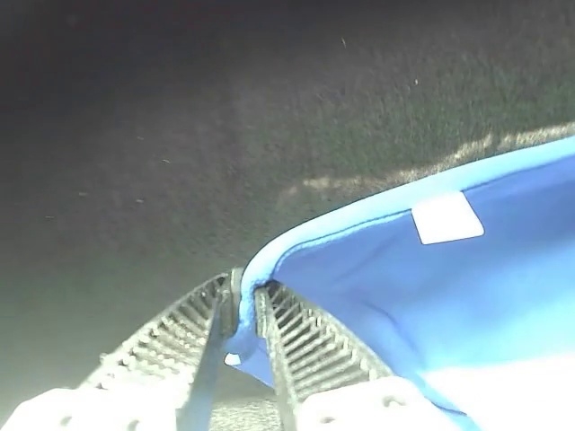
Prompt: What depth does the camera see pixel column 526, row 35 at?
Response: 17.4 centimeters.

Prompt: Next: pixel column 510, row 40 or pixel column 191, row 71, which is closer to the camera?
Response: Pixel column 510, row 40.

Prompt: Give me the difference in range between pixel column 130, row 14 and pixel column 312, row 383, the first being farther.
Response: 12.8 centimeters.

Prompt: From the camera, how far is pixel column 370, row 397?
Response: 7.6 centimeters.

Prompt: How far does the camera sit from pixel column 116, row 195?
Response: 20.8 centimeters.

Prompt: how far away is pixel column 130, row 14 from pixel column 191, row 71
Response: 4.7 centimeters.

Prompt: What's the distance between pixel column 370, row 397 and pixel column 510, row 40?
Response: 16.8 centimeters.

